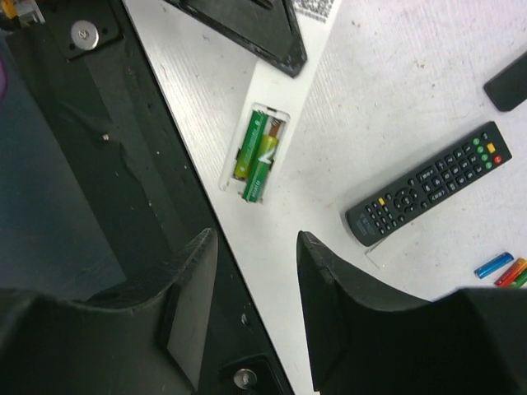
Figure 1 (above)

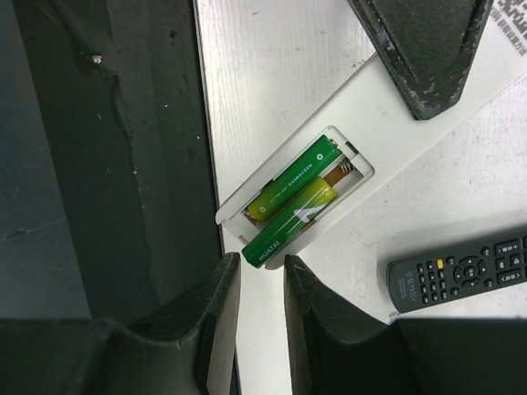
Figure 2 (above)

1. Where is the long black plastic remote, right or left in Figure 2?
right
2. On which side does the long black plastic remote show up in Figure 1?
right
